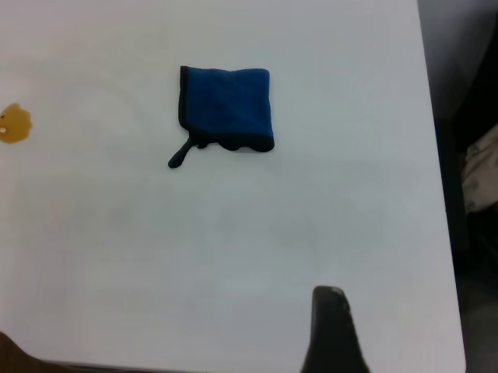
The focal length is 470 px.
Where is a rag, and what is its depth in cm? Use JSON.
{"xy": [229, 106], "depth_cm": 57.3}
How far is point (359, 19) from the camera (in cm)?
65.9
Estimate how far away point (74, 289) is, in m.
0.48
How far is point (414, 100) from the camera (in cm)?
60.0
